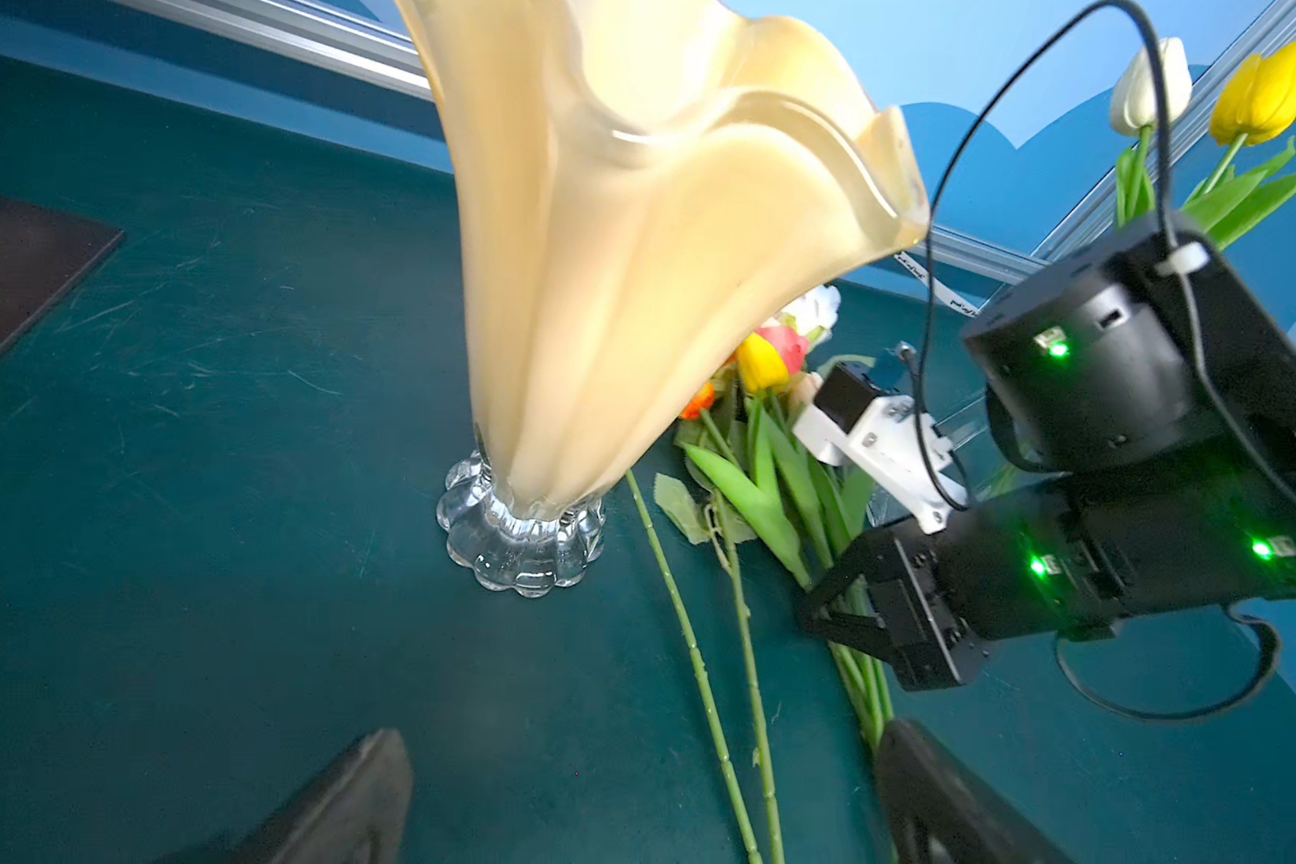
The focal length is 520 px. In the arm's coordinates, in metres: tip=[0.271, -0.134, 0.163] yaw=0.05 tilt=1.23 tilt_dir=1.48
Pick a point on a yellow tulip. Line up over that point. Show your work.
Yellow tulip: at (760, 365)
Where the gripper would land: (497, 832)
Gap right in the image ≈ 0.127 m
Gap up in the image ≈ 0.245 m
Image right, in the arm's axes = (cos(yaw), sin(yaw)) = (cos(0.05), sin(0.05)) = (0.999, 0.050)
Image up, in the arm's axes = (-sin(yaw), cos(yaw)) = (-0.050, 0.999)
Move = gap right × image right + gap up × image up = 0.127 × (0.999, 0.050) + 0.245 × (-0.050, 0.999) = (0.115, 0.251) m
Target = tip + move = (0.271, -0.134) + (0.115, 0.251) = (0.386, 0.117) m
Distance to move = √(0.115² + 0.251²) = 0.276 m
Lined up already (within 0.02 m)? 0.276 ≥ 0.02, so no
